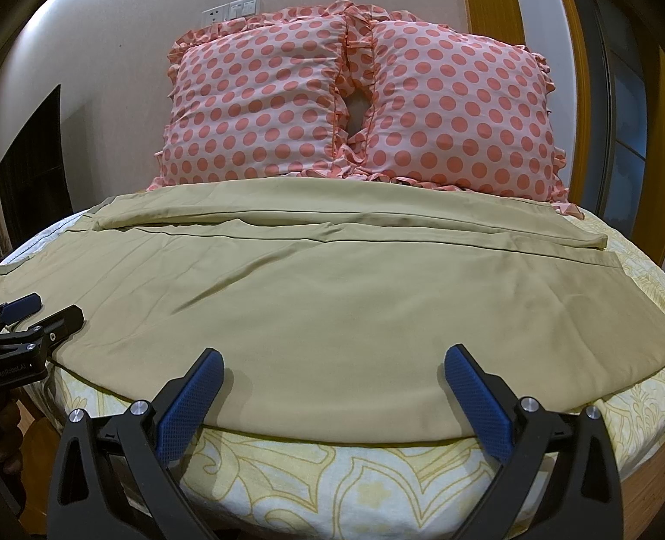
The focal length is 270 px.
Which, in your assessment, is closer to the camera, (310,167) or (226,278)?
(226,278)

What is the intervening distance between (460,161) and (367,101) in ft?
0.843

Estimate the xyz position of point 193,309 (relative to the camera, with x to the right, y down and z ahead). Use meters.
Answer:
(-0.085, 0.023, 0.145)

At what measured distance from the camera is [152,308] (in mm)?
147

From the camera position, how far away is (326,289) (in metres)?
0.166

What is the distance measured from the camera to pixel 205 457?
0.072 meters

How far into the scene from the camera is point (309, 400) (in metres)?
0.099

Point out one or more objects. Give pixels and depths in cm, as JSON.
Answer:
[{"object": "yellow-patterned bedsheet", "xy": [335, 485], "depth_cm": 6.7}]

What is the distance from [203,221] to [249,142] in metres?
0.247

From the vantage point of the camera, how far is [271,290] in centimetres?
16.7

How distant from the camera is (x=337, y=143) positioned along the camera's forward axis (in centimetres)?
45.8

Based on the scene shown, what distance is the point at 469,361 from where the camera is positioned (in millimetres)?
88

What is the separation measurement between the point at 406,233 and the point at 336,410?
173 millimetres

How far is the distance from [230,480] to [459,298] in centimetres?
15.1

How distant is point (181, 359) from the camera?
111 millimetres

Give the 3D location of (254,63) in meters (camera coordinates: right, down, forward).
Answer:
(-0.159, -0.422, 0.402)

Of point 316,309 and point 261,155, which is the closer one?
point 316,309

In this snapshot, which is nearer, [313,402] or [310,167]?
[313,402]
